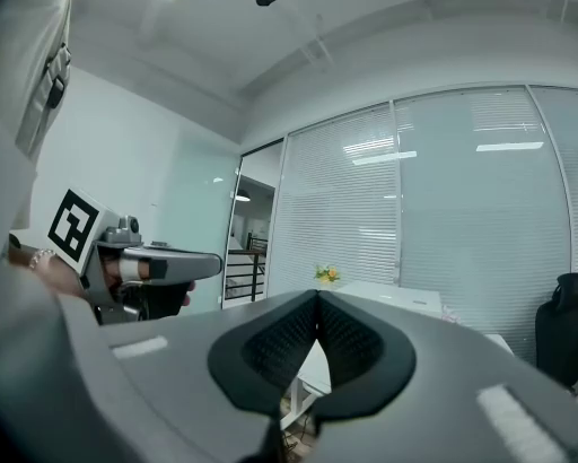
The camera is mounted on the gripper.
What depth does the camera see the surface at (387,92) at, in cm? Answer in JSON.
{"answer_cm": 95.8}
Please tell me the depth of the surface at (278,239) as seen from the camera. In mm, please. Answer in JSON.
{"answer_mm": 1604}
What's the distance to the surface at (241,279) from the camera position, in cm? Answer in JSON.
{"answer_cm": 290.8}
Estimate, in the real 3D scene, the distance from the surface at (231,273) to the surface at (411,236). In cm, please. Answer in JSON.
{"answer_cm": 267.8}
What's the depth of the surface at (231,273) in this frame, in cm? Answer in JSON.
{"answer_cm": 283.3}
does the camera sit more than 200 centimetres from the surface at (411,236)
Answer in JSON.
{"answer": false}
